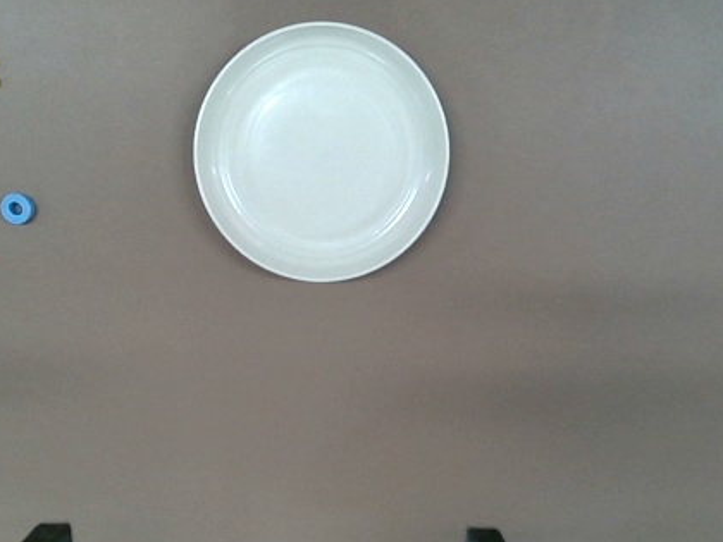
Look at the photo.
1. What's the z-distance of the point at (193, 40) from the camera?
roughly 52.0 centimeters
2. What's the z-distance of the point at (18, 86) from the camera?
roughly 51.8 centimeters
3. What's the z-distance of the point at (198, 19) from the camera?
roughly 51.7 centimeters
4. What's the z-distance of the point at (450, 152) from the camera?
roughly 54.9 centimeters
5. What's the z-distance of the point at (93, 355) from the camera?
roughly 56.7 centimeters
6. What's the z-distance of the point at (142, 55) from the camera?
roughly 51.9 centimeters
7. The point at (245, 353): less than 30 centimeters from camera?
nope
